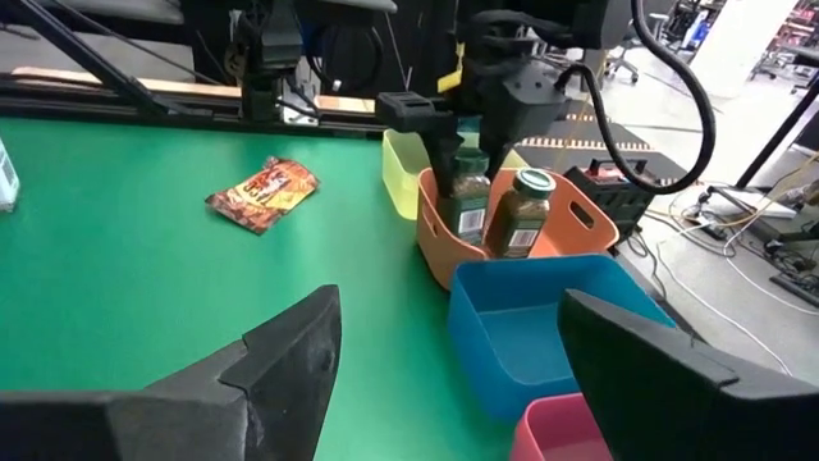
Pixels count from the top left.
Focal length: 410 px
The picture puts the jar located at (518, 219) at a depth of 43.9 cm.
The brown crinkly sachet located at (257, 200) is roughly 6.1 cm across.
